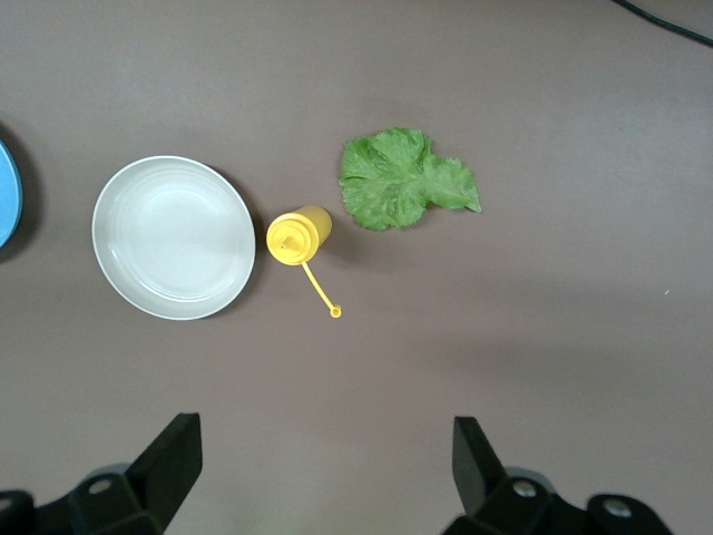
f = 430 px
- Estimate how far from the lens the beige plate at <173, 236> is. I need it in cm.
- 53.1 centimetres
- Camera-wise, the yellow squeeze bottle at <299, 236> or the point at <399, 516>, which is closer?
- The yellow squeeze bottle at <299, 236>
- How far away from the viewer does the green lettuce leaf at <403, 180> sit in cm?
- 49.7 centimetres
